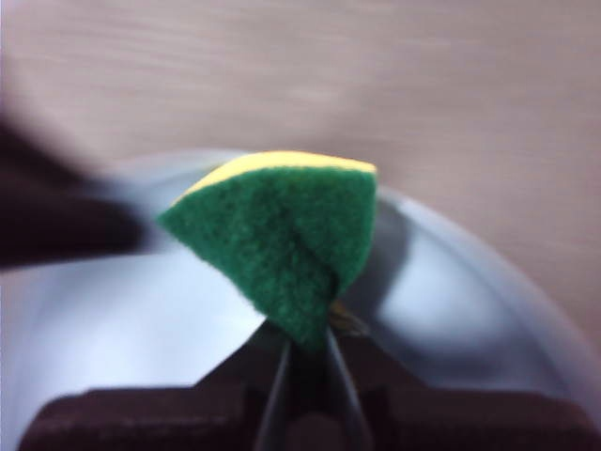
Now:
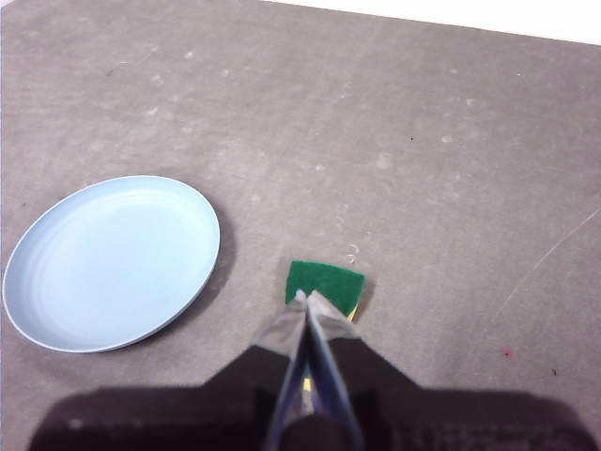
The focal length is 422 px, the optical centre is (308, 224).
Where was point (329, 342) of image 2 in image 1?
on the gripper
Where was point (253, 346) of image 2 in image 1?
on the gripper
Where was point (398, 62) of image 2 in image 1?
out of view
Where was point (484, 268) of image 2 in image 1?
out of view
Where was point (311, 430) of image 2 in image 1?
on the gripper
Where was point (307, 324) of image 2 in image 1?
on the gripper
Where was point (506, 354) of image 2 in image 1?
out of view
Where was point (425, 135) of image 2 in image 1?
out of view
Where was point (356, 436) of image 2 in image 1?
on the gripper
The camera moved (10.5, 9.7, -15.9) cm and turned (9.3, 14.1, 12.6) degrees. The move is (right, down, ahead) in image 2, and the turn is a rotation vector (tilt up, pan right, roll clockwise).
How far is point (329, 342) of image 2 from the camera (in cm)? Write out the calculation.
In image 1: it moves with the camera, so can't triangulate
Depth ≈ 9.7 cm
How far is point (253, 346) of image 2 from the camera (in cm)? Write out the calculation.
In image 1: it moves with the camera, so can't triangulate
Depth ≈ 9.5 cm
